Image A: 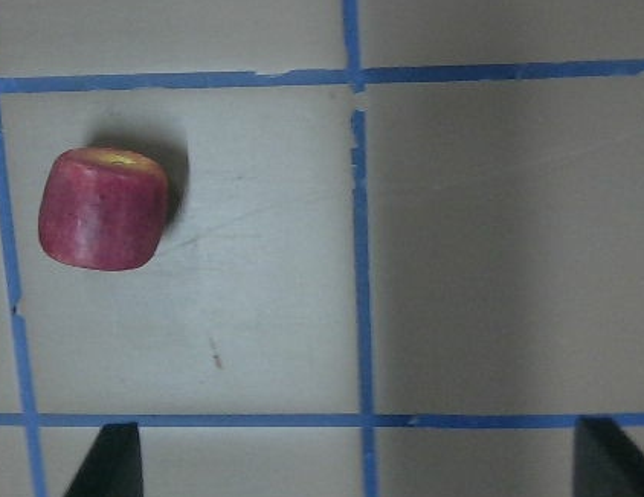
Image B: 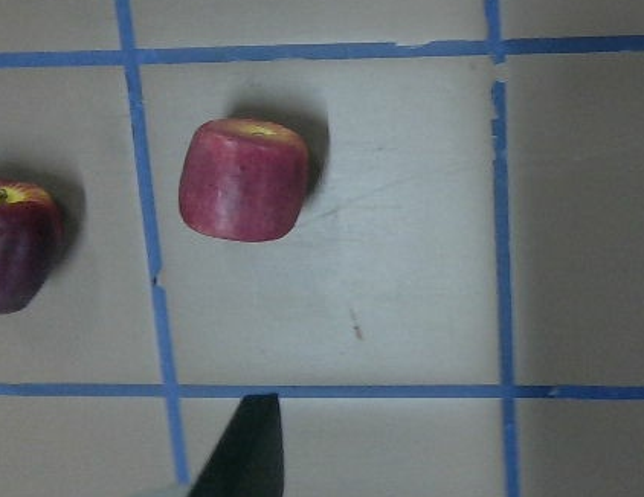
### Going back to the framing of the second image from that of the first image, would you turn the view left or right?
left

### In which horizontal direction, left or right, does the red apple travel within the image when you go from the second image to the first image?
left

